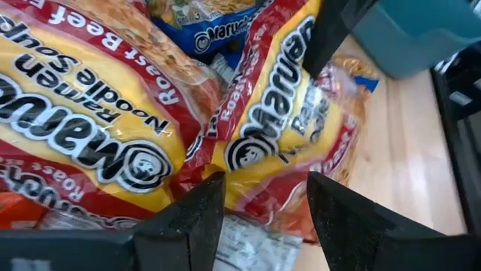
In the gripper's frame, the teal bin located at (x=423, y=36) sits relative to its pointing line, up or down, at 7.1 cm up.
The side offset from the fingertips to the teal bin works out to 19.5 cm to the right.
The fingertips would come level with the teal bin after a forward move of 20.1 cm.
